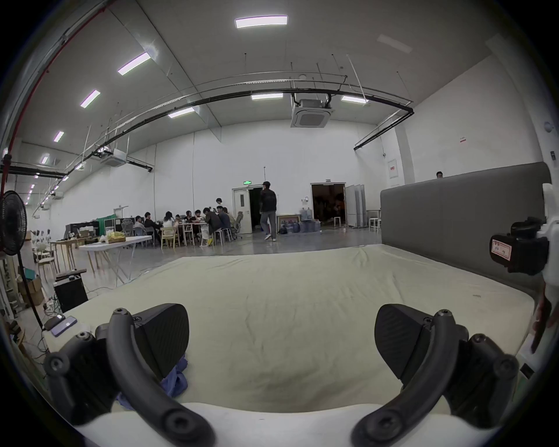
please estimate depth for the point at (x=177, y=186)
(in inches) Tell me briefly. Relative to the camera, the point at (x=177, y=186) sits at a depth of 274.4 in.
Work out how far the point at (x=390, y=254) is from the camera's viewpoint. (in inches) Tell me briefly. The point at (x=390, y=254) sits 41.2 in from the camera.
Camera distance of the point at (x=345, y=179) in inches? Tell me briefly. Relative to the camera, the point at (x=345, y=179) sits at a depth of 285.7 in.
